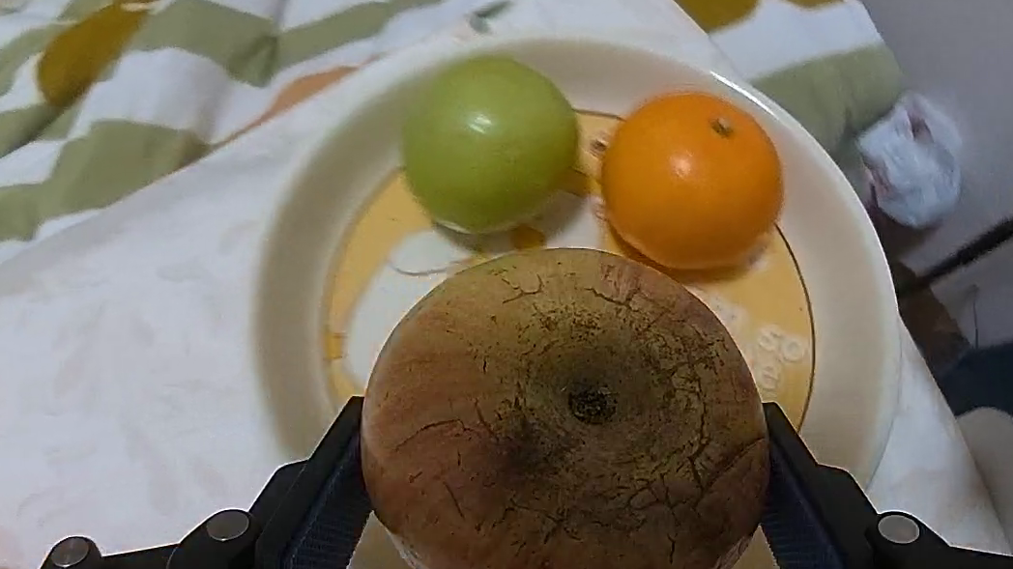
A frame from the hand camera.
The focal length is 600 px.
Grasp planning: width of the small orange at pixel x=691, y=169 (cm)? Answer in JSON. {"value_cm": 5.6}
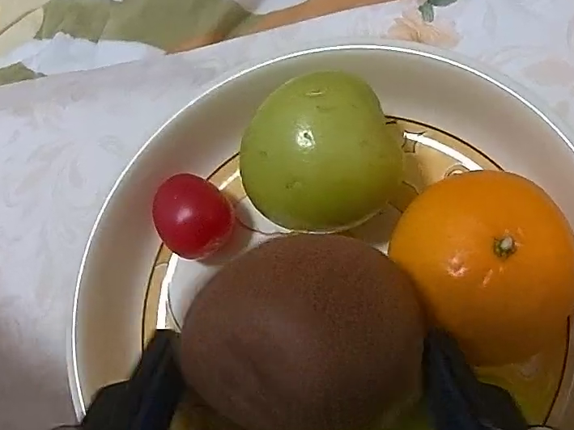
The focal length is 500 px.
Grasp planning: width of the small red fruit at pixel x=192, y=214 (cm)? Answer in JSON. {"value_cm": 3.3}
